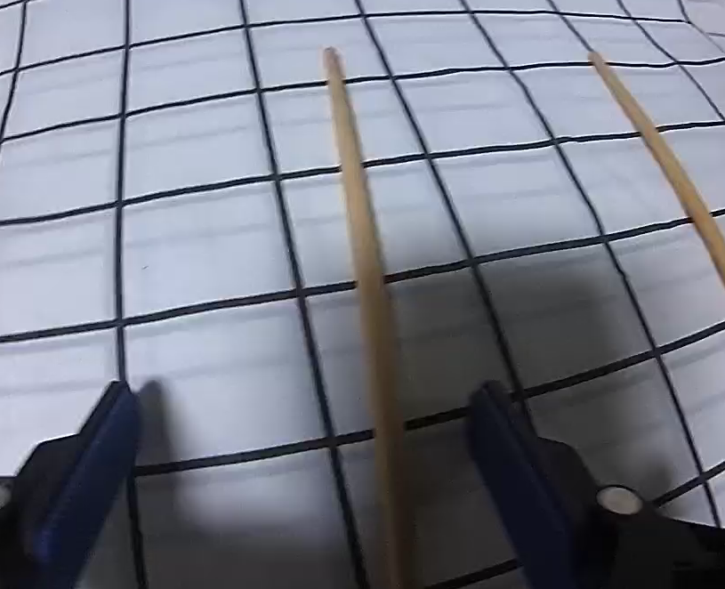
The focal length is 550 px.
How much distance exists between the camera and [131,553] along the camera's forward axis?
10.4 cm

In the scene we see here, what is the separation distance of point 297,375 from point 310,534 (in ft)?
0.124

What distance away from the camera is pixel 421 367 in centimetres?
13.3

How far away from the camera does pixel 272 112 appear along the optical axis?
169 mm

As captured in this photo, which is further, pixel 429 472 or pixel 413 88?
pixel 413 88

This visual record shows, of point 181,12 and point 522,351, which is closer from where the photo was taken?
point 522,351

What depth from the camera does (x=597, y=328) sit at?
0.142 m

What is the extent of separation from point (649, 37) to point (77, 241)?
25.9 cm

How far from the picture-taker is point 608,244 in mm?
157

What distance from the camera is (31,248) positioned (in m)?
0.137

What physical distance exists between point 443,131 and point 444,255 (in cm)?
4.8

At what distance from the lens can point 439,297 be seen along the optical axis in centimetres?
14.2

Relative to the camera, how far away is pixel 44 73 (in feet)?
0.562

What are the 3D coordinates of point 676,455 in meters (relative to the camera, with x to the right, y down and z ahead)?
(0.086, 0.045, 0.127)

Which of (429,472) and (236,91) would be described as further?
(236,91)

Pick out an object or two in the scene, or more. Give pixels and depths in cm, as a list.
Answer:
- checked cloth (144, 189): 15.1 cm

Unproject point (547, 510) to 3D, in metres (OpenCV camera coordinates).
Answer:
(0.029, 0.033, 0.076)
